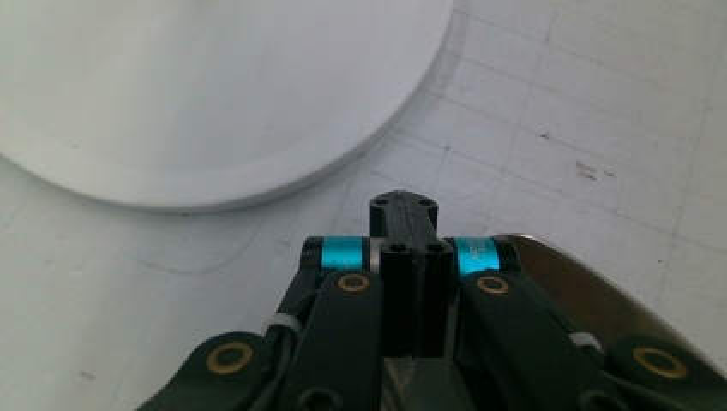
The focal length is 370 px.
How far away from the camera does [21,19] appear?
5.44 inches

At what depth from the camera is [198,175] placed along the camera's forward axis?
0.131 meters

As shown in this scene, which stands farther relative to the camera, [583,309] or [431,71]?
[431,71]

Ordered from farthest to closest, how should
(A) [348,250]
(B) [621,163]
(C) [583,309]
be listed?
(B) [621,163], (C) [583,309], (A) [348,250]

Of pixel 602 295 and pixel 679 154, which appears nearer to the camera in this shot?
pixel 602 295

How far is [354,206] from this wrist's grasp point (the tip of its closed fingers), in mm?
34

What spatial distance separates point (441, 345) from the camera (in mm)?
75

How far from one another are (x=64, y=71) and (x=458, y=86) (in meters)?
0.150

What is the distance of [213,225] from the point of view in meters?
0.141

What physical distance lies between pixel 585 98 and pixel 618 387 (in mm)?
135

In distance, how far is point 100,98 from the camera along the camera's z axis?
0.444 ft

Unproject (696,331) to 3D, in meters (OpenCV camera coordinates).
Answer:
(0.127, 0.048, 0.141)

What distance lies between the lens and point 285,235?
14.1cm

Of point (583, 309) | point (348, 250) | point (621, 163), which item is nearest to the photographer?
point (348, 250)

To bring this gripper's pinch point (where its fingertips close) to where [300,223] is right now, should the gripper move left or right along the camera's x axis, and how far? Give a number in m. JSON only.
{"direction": "left", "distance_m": 0.034}

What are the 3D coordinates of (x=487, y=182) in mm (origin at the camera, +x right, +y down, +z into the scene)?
(49, -9, 146)

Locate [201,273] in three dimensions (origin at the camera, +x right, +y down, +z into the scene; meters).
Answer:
(-0.061, 0.025, 0.139)

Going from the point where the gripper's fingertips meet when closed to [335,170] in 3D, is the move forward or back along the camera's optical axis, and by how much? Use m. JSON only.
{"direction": "forward", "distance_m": 0.029}

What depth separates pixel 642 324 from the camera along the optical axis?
128 mm

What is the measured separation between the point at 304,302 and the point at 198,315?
0.089 metres

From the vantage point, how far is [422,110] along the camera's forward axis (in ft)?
0.490

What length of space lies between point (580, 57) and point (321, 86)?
0.357ft

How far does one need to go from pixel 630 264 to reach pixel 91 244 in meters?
0.206

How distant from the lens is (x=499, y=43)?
154 millimetres

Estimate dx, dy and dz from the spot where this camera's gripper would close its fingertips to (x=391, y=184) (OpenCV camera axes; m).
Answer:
(0.001, -0.016, 0.032)

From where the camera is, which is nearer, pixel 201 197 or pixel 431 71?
pixel 201 197
